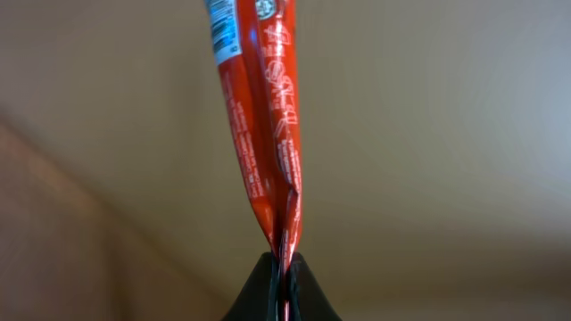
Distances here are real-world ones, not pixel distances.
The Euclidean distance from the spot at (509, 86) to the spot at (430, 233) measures 19.7 cm.
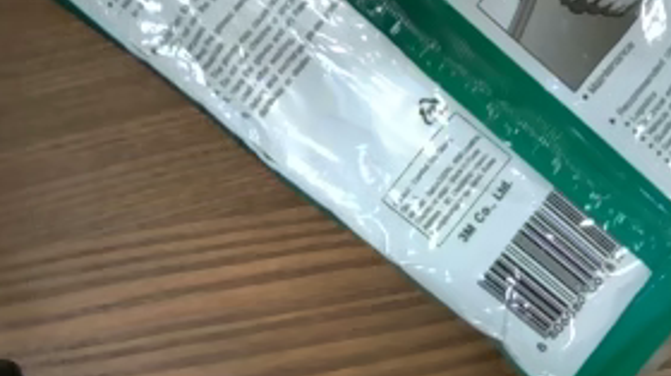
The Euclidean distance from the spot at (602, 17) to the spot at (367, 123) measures 7.4 cm.
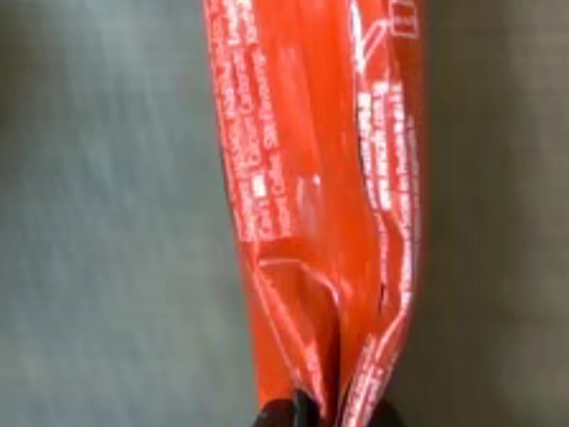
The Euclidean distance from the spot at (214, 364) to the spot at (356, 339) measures 2.7 cm.
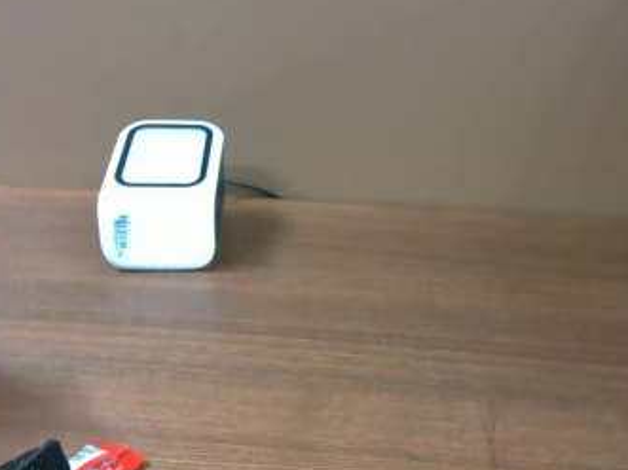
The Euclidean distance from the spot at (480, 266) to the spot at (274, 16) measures 29.0 cm.
